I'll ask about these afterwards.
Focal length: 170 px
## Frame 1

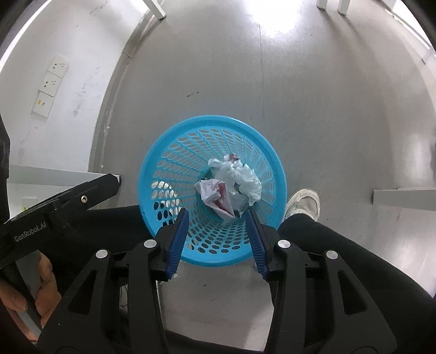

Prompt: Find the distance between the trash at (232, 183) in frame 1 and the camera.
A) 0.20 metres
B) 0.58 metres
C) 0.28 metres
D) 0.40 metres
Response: D)

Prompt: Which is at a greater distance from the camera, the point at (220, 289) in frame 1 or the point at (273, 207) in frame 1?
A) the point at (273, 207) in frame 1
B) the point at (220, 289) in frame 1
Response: B)

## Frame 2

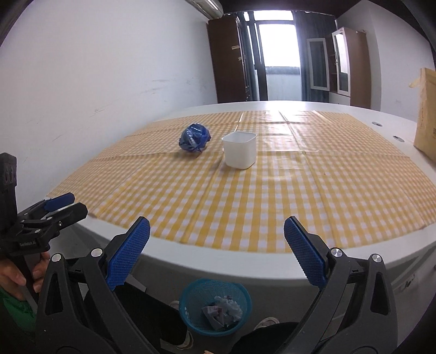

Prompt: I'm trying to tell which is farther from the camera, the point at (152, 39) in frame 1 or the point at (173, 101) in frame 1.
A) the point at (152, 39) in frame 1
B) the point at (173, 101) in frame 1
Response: A)

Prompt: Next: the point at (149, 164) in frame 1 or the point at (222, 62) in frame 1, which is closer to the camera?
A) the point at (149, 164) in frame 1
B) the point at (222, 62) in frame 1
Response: A)

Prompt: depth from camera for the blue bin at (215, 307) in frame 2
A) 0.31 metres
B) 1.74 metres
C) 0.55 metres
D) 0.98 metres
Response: C)

